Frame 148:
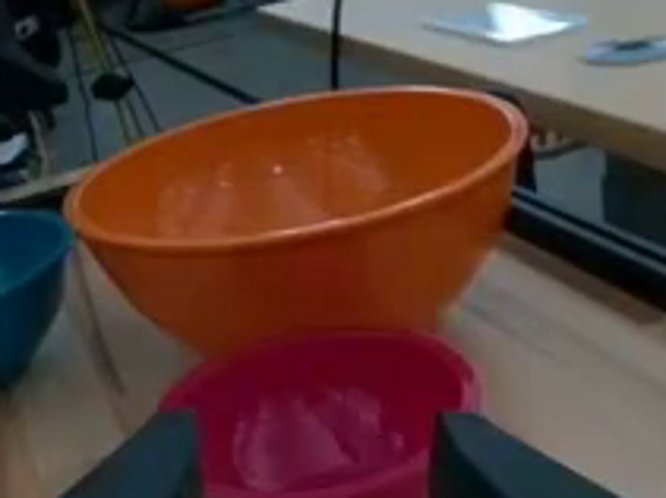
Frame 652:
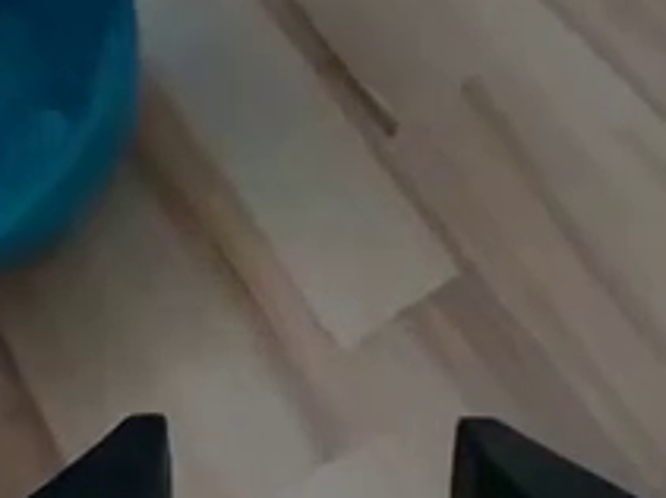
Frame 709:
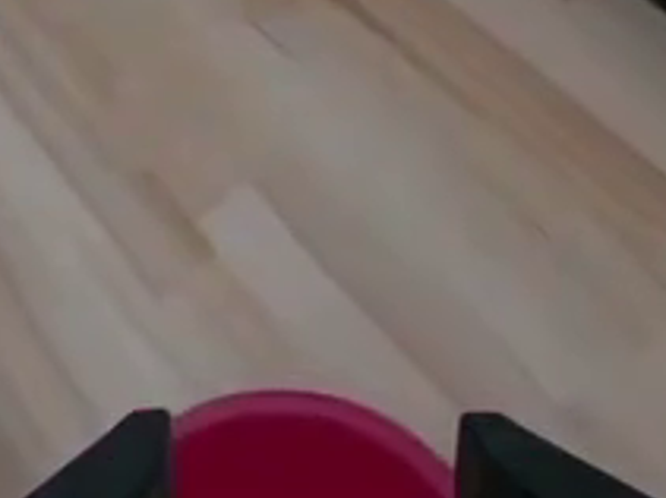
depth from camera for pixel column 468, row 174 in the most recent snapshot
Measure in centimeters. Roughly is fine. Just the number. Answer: 33
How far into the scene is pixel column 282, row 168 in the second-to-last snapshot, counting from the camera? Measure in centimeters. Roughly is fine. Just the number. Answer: 34
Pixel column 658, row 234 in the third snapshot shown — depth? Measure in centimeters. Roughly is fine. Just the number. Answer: 31
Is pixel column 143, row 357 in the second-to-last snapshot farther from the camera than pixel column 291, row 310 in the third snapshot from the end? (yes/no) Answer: No.
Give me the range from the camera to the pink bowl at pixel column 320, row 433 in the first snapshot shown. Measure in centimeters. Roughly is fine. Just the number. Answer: 41
